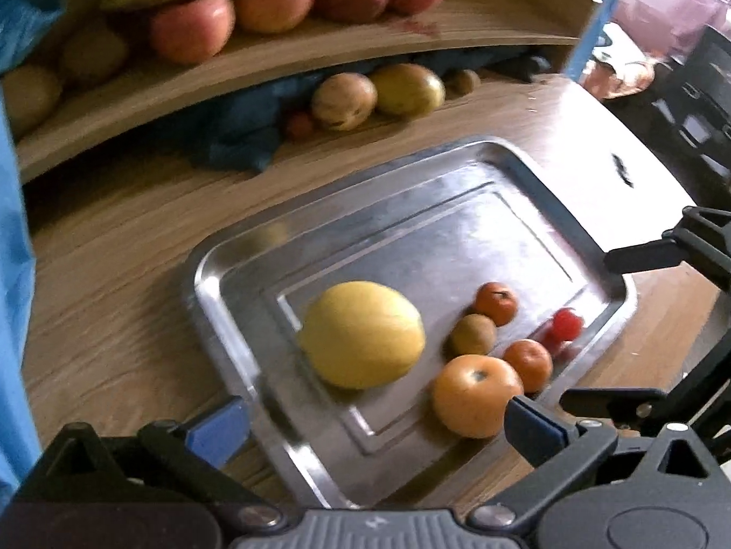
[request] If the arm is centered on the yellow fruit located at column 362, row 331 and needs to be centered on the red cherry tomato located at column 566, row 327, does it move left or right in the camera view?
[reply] right
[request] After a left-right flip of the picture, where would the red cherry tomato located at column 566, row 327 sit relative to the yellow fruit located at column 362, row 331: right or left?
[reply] left
